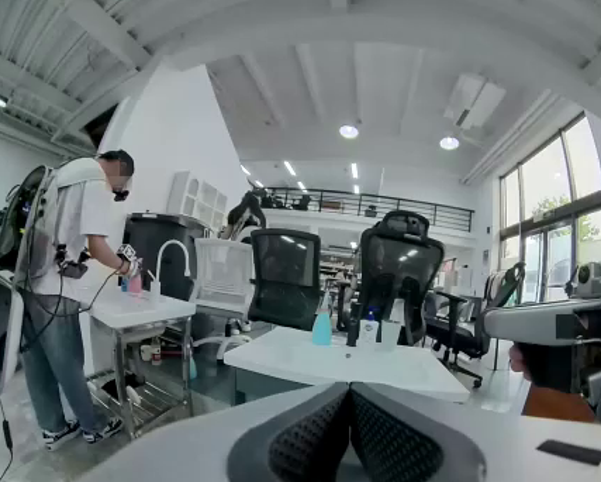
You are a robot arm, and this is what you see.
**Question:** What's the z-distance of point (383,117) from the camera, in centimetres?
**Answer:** approximately 504.2 cm

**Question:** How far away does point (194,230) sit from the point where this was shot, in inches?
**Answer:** approximately 66.1 in

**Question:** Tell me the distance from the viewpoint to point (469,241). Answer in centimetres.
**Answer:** approximately 509.8 cm

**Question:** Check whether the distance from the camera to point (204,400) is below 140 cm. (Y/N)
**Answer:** Y

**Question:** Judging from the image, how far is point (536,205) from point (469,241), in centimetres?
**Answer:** approximately 231.8 cm

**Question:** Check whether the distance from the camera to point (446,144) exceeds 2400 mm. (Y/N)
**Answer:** Y

